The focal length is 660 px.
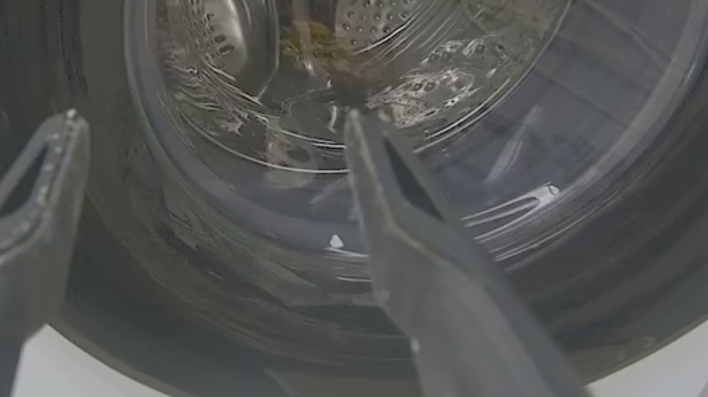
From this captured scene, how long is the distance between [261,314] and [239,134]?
106 millimetres

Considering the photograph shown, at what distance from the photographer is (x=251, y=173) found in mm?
392

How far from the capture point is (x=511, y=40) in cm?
42.5

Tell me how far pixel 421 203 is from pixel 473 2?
34.0 centimetres

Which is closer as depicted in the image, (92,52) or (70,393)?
(92,52)

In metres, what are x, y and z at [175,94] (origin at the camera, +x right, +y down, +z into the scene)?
(-0.095, -0.055, 0.341)

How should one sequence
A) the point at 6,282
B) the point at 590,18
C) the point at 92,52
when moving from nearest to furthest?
the point at 6,282 → the point at 92,52 → the point at 590,18

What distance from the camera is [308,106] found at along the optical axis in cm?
40.8

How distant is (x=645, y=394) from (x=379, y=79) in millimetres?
360

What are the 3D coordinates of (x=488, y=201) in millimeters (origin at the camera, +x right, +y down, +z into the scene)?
(83, 0, 443)

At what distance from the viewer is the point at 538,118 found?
1.456ft

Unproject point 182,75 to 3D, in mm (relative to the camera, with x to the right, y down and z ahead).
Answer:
(-91, -65, 339)

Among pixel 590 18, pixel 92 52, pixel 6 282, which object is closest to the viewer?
pixel 6 282

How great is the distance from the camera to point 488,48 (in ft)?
1.397

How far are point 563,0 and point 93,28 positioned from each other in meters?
0.276

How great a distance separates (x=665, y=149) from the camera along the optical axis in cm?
40.2

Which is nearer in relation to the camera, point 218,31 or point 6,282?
point 6,282

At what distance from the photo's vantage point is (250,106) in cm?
38.4

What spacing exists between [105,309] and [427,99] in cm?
23.7

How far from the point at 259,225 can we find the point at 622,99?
223 mm

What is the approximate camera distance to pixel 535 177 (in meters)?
0.439

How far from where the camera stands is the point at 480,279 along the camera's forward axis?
0.255 ft

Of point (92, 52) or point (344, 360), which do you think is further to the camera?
point (344, 360)
